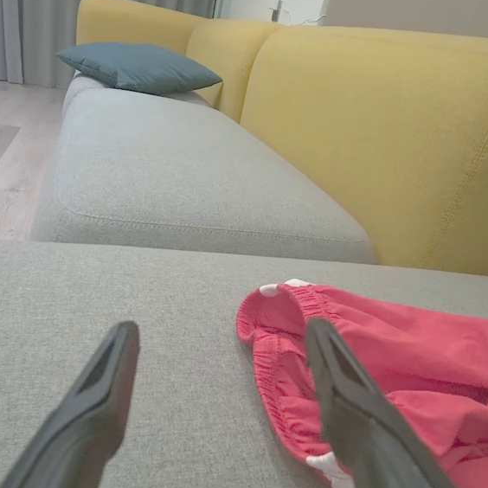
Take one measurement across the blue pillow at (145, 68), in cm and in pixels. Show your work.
True span ≈ 66.3 cm
Endpoints: (58, 53), (221, 81)
Span in the image = √((221 − 58)² + (81 − 53)²) = 165 px
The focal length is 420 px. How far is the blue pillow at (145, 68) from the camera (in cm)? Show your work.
Distance = focal length × true span ÷ span in the image = 420 × 66.3 ÷ 165 = 168.8 cm
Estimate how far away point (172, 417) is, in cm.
24.7
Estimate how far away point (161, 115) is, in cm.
112.8
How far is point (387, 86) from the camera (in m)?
0.808
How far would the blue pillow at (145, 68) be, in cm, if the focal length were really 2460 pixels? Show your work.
Distance = focal length × true span ÷ span in the image = 2460 × 66.3 ÷ 165 = 988.5 cm
